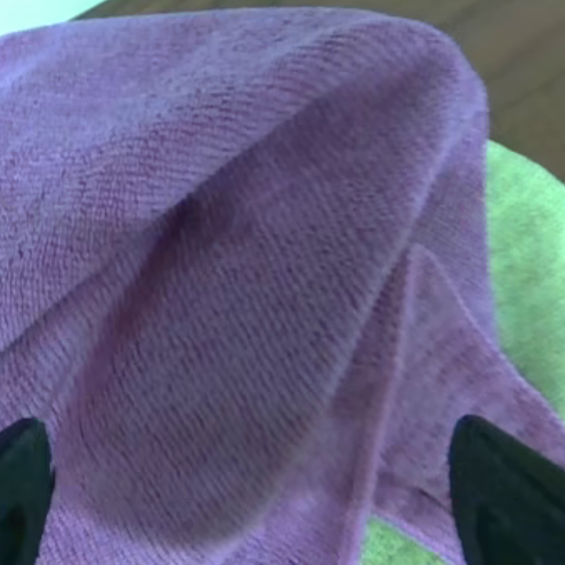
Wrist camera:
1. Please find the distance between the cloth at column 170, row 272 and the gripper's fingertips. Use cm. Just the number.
4.8
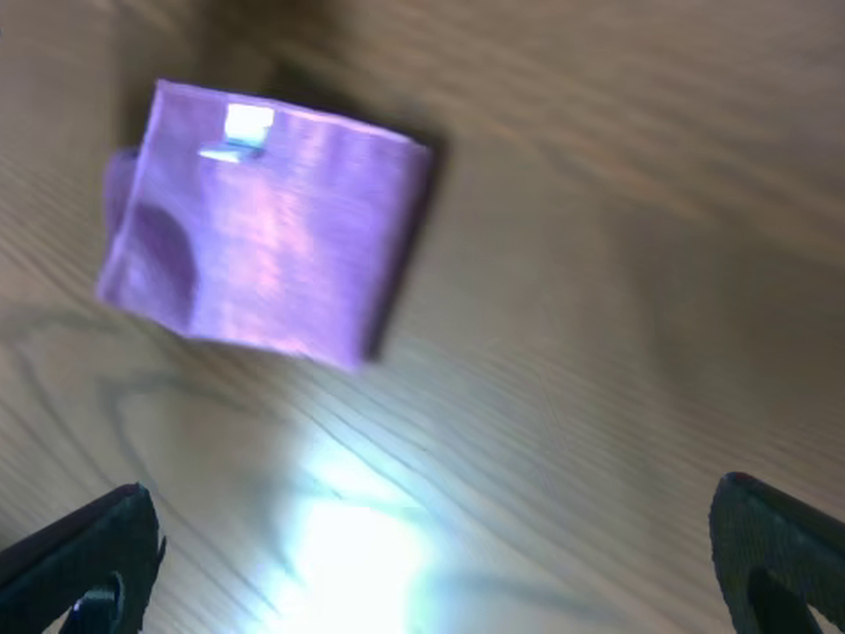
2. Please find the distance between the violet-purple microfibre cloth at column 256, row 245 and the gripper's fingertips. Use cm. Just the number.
21.2
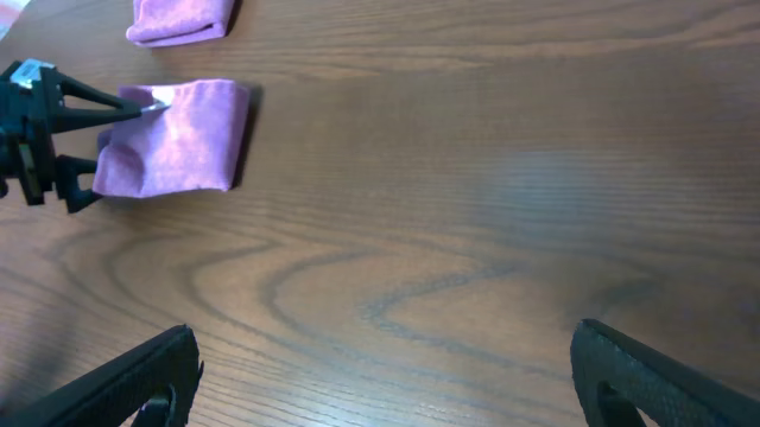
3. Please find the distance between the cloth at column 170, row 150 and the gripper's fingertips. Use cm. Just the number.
35.7
